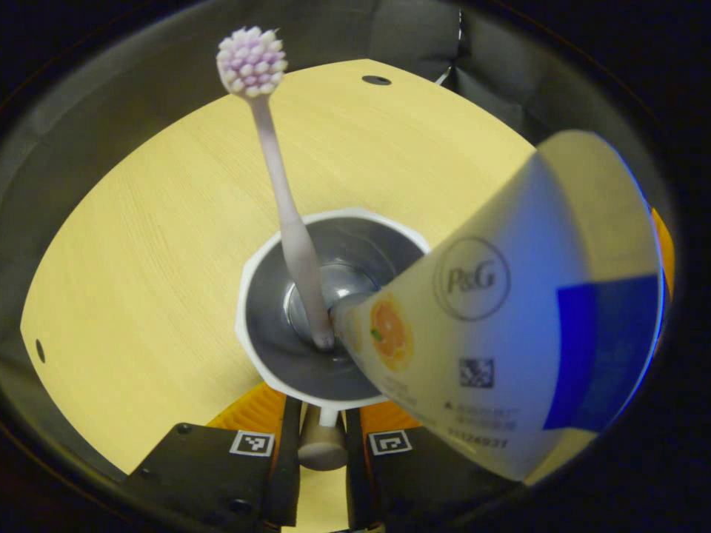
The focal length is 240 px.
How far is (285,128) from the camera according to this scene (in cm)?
26.5

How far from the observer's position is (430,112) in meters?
0.304

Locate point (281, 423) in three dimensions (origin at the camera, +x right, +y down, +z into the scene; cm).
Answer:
(-2.8, 7.6, 7.4)

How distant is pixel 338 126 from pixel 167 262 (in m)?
0.299

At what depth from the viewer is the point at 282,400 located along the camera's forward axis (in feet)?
0.305

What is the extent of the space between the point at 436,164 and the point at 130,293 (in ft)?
1.428

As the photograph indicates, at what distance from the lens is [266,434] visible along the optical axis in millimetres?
64

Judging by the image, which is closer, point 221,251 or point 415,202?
point 221,251

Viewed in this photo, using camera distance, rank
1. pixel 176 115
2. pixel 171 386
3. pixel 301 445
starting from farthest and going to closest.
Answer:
pixel 176 115, pixel 171 386, pixel 301 445

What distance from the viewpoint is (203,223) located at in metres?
0.220

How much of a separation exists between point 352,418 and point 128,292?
298mm

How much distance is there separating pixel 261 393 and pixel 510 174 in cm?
43.3

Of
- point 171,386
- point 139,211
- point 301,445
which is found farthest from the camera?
point 139,211

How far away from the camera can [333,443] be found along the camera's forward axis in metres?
0.069

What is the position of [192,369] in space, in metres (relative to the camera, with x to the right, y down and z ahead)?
(-0.165, 0.124, 0.179)

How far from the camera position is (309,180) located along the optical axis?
246 mm

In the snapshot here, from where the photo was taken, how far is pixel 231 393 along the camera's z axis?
17.8 cm

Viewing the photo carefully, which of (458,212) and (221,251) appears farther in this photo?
(458,212)

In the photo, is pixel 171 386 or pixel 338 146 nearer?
pixel 171 386

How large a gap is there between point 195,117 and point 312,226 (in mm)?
423

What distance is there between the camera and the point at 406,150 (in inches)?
10.71

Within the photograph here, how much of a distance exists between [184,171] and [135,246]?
136mm

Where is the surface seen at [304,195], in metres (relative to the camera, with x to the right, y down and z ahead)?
(-0.054, -0.089, 0.240)
